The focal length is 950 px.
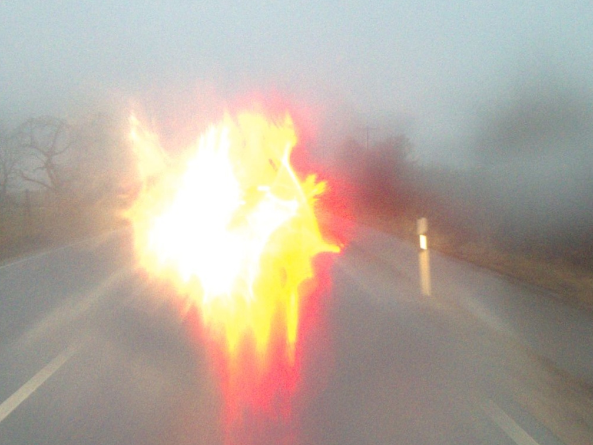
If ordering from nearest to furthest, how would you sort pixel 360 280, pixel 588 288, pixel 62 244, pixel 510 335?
pixel 510 335, pixel 360 280, pixel 588 288, pixel 62 244

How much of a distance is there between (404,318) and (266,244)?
9284mm

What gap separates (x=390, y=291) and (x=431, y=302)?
0.82 meters

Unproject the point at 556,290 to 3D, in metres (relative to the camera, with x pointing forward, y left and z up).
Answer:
(16.24, -4.42, -1.10)

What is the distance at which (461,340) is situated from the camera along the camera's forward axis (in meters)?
9.92

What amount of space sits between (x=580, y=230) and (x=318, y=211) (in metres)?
5.40

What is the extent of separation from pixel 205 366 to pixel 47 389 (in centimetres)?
132

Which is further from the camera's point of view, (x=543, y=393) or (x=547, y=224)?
(x=547, y=224)

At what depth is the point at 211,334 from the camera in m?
9.73

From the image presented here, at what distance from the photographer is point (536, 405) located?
710 cm

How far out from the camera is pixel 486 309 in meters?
12.5

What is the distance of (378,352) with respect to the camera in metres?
9.02

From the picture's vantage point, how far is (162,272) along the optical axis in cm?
1684

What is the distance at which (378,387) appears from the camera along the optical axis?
7.46m

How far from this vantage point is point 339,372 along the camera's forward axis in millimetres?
7713

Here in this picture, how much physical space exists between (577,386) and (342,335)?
2.58m

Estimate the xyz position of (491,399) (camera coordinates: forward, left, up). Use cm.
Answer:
(698, -141, -123)

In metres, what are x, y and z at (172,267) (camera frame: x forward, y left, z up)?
(17.96, 2.34, -0.82)

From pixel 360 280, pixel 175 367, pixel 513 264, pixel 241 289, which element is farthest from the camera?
pixel 513 264

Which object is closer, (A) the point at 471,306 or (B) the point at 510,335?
(B) the point at 510,335

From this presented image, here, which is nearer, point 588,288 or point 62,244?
point 588,288

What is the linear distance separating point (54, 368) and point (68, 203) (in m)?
39.4

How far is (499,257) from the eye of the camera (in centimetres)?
2274
